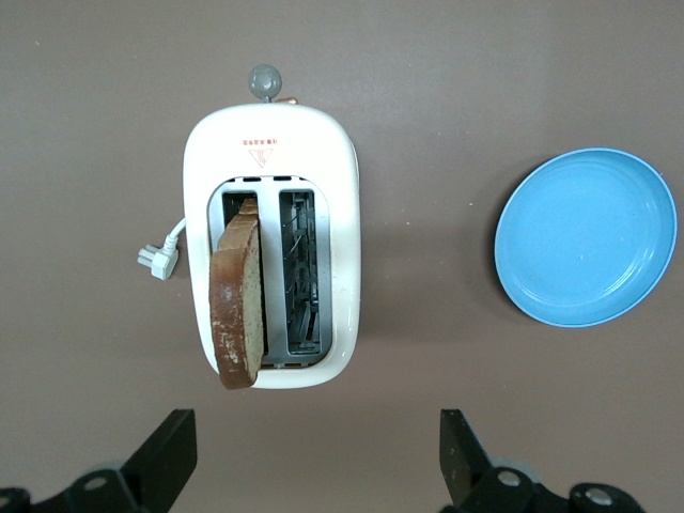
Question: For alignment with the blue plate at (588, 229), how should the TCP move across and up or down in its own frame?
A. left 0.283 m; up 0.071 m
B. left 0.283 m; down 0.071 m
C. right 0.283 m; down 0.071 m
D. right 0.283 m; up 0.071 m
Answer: D

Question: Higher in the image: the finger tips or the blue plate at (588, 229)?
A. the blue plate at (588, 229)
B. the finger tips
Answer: A

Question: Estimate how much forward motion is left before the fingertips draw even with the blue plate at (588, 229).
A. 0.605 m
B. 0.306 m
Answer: B

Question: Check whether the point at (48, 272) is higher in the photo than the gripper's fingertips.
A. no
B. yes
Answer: B

